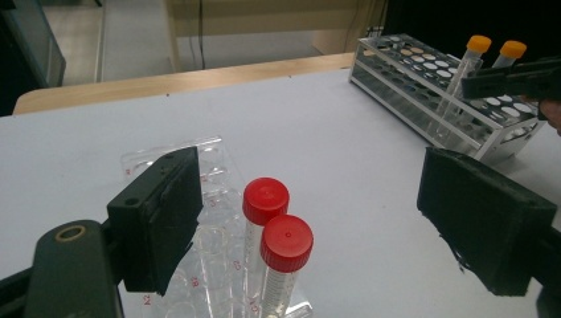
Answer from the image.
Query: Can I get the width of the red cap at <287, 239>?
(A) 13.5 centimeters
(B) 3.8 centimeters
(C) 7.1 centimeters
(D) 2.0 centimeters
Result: D
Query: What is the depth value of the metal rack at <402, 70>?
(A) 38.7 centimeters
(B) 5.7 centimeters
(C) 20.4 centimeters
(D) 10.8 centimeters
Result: A
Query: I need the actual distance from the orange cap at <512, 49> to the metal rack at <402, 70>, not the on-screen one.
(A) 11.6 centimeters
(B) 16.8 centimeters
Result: A
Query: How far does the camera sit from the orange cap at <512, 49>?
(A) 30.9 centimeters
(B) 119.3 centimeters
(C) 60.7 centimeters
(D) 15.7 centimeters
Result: A
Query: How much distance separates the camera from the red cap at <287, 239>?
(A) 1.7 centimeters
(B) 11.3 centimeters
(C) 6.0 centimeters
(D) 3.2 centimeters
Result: B
